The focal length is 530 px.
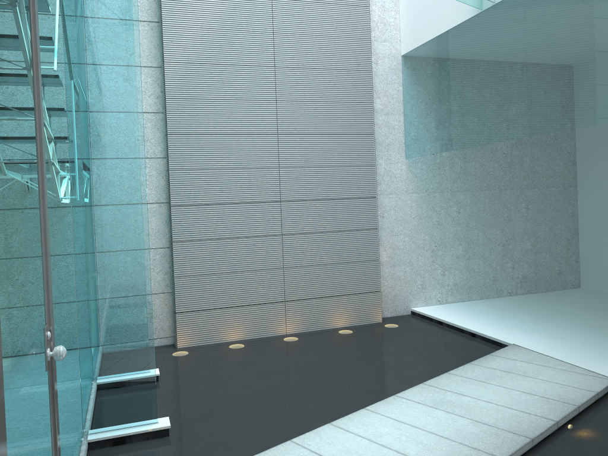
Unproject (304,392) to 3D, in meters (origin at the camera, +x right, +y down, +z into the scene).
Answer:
(0.01, 1.18, 3.41)

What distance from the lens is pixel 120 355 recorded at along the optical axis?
281 cm

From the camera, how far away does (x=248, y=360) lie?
4.16 meters

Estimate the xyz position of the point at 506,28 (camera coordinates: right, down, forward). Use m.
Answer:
(1.54, -1.38, 4.00)

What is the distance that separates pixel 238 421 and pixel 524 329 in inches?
107

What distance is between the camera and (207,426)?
2.95 meters

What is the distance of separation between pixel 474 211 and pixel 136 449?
4296mm

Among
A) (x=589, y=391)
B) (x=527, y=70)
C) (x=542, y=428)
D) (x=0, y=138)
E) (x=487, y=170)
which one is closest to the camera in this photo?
(x=0, y=138)

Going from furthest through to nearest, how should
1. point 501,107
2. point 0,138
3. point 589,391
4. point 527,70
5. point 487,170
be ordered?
point 487,170 > point 501,107 > point 527,70 > point 589,391 > point 0,138

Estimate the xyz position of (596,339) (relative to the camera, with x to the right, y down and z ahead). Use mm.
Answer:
(2287, 1013, 4115)

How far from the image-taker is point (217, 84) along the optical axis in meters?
4.68

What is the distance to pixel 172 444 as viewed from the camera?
274 cm

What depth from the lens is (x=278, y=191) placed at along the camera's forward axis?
4.87 metres

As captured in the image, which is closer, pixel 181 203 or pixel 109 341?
pixel 109 341

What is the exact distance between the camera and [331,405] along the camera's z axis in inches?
125

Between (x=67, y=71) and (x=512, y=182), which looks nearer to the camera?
(x=67, y=71)

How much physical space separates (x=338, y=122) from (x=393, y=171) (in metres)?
0.86

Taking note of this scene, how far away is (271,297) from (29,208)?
3429mm

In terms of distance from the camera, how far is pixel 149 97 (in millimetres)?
4671

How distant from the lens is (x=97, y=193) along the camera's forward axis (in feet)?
9.09

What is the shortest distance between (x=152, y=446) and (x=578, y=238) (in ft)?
17.9

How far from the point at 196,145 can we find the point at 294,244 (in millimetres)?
1273

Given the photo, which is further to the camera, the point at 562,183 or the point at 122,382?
the point at 562,183
